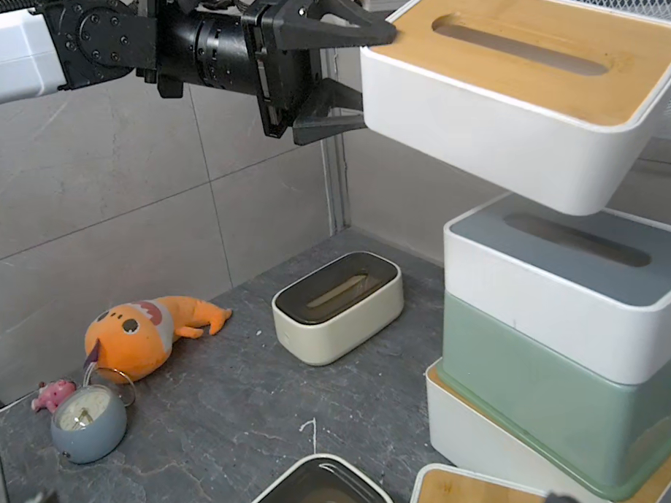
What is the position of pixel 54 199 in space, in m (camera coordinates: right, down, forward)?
(-0.432, -0.074, 0.722)

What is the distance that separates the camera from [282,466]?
0.562 metres

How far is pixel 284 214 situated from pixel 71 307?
42.8 cm

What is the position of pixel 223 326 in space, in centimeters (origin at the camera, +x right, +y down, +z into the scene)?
(-18.7, 11.3, 79.3)

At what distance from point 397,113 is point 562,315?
0.184 metres

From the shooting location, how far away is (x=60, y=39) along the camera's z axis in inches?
12.87

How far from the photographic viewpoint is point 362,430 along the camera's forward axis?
593 millimetres

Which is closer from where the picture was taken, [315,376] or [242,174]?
[315,376]

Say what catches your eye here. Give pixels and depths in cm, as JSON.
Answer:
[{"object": "held bamboo-lid box", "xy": [504, 131], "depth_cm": 29.1}, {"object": "grey-blue lid box", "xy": [578, 290], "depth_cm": 35.2}]

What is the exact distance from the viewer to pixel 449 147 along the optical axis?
12.64 inches

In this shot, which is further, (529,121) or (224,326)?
(224,326)

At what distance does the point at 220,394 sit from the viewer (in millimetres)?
666

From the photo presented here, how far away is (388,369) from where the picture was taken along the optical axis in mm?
672

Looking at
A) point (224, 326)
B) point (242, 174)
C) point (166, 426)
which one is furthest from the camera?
point (242, 174)

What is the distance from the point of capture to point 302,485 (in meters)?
0.459

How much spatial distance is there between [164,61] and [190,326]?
468mm

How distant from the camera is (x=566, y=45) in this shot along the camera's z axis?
12.19 inches

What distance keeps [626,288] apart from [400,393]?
1.126 feet
